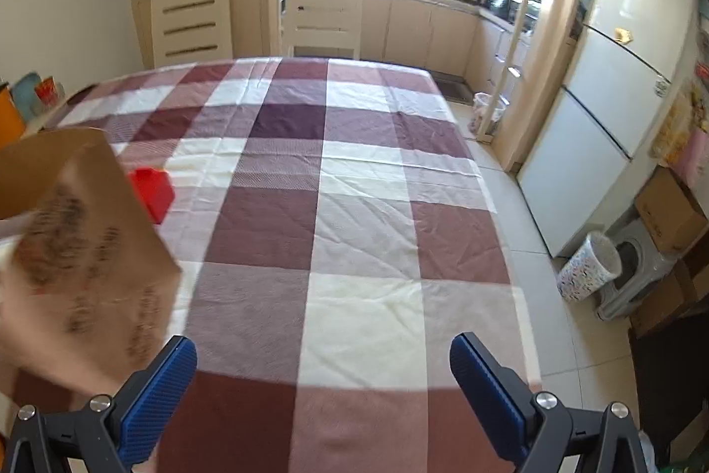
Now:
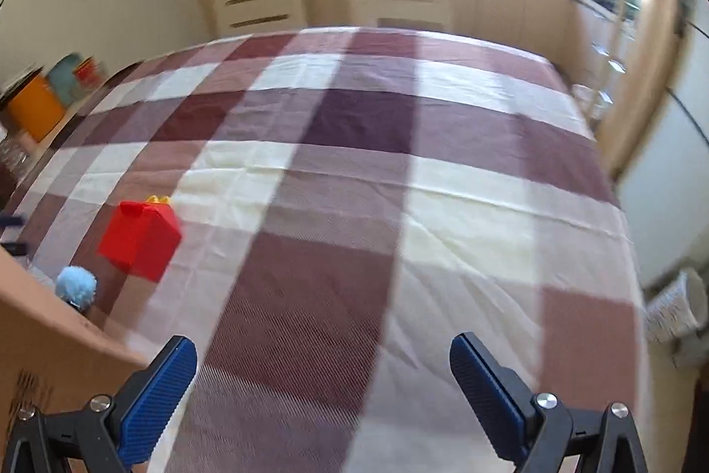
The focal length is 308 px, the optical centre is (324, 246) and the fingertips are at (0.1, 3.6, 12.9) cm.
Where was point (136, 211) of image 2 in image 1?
[147, 174]
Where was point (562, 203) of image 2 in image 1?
[426, 159]
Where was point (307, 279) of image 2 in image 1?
[266, 207]
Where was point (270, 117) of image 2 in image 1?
[225, 123]
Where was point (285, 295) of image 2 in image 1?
[252, 216]
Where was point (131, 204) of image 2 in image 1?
[143, 169]
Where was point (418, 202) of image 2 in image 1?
[329, 164]
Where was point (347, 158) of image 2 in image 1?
[282, 144]
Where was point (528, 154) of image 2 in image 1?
[403, 135]
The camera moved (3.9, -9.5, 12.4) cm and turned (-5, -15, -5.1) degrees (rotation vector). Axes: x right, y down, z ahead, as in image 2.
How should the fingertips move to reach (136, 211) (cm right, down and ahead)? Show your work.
In image 1: (147, 174)
Lens distortion: significant, but it mostly cancels in the depth
Corrected for the turn = (147, 174) rotated by (5, 15, 5.1) degrees = (247, 143)
Disparity in x = 247 - 136 = 111 px
Pixels from centre = 247 - 324 = -77 px
Depth = (focal length * move right - pixels from centre * move ahead) / disparity = (308 * 3.9 - (-77) * 12.4) / 111 = (1201.2 - (-954.8)) / 111 = 2156 / 111 = 19.4 cm
Right of the camera ~ -13.8 cm
Down from the camera ~ -2.6 cm
Offset = (right, down, depth) - fingertips = (-13.8, -2.6, 19.4) - (0.1, 3.6, 12.9) = (-13.9, -6.2, 6.5) cm
Between the fingers? no
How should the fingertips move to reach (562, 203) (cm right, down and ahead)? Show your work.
In image 1: (426, 159)
Lens distortion: significant, but it mostly cancels in the depth
Corrected for the turn = (426, 159) rotated by (5, 15, 5.1) degrees = (542, 129)
Disparity in y = 129 - 203 = -74 px
Pixels from centre = 129 - 246 = -117 px
Depth = (focal length * move down - pixels from centre * move ahead) / disparity = (308 * (-9.5) - (-117) * 12.4) / (-74) = (-2926 - (-1450.8)) / (-74) = -1475.2 / (-74) = 19.9 cm
Right of the camera ~ 19.9 cm
Down from the camera ~ -3.6 cm
Offset = (right, down, depth) - fingertips = (19.9, -3.6, 19.9) - (0.1, 3.6, 12.9) = (19.8, -7.2, 7.0) cm
Between the fingers? no
